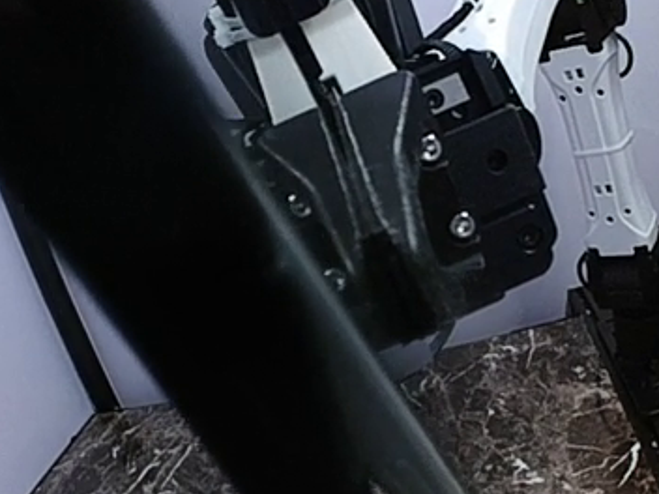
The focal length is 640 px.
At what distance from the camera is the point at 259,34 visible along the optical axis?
168mm

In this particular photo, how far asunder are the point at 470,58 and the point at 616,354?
54.4cm

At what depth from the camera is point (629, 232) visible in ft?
1.737

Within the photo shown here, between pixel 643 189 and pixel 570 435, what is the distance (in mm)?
234

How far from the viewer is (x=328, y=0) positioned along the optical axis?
0.548ft

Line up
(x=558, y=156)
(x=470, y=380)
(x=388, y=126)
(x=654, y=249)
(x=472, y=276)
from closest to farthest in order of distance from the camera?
(x=388, y=126), (x=472, y=276), (x=654, y=249), (x=470, y=380), (x=558, y=156)

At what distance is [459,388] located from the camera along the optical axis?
69.9 centimetres

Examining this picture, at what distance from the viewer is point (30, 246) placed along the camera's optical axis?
35.57 inches

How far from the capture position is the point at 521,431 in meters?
0.588

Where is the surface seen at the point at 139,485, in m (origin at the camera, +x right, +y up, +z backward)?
(-0.219, -0.278, -0.691)

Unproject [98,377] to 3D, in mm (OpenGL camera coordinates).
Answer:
(-370, -210, -972)

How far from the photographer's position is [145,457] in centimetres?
74.8

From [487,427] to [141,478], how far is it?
404 mm

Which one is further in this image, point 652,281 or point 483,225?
point 652,281

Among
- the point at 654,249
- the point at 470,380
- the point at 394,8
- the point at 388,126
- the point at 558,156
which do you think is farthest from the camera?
the point at 558,156

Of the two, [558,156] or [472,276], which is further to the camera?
[558,156]

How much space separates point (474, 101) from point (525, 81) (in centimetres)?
16.1

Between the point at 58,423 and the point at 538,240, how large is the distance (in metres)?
0.877

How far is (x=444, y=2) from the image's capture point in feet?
2.410

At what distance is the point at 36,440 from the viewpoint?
31.97 inches

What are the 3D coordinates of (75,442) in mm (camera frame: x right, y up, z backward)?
(-361, -281, -843)

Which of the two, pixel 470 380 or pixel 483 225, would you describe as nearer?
pixel 483 225

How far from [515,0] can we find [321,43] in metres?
0.223
